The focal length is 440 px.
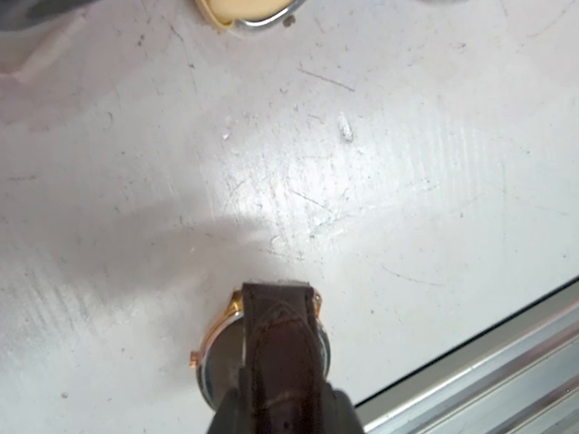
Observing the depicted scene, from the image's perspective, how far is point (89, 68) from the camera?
0.373 ft

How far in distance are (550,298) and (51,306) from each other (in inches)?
8.11

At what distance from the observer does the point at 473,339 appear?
20.5cm

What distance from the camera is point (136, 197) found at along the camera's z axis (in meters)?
0.129

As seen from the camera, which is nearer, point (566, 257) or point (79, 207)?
point (79, 207)

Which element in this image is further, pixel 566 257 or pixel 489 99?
pixel 566 257

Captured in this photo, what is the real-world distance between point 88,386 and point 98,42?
0.324 ft

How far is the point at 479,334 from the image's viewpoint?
0.206 m

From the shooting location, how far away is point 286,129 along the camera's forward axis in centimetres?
13.8

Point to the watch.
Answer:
(266, 358)

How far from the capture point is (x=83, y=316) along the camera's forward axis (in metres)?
0.135

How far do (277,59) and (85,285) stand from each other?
8.6cm

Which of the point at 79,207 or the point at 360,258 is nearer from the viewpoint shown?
the point at 79,207

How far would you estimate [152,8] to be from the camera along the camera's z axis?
4.49 inches

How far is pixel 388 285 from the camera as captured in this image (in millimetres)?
173

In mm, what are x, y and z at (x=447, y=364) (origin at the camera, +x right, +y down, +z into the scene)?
(69, 59, 200)

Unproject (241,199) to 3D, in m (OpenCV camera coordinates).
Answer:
(-0.015, -0.006, 0.141)
